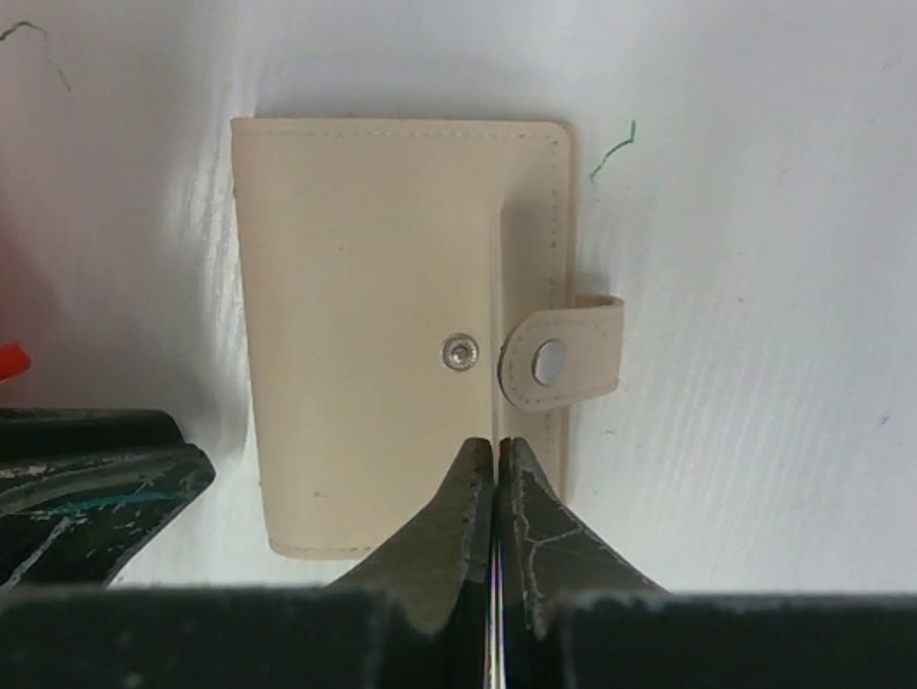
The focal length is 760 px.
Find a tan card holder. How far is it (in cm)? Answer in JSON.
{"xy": [427, 346], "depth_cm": 17.5}
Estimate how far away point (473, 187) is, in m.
0.168
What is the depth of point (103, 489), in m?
0.156
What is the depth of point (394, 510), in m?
0.189
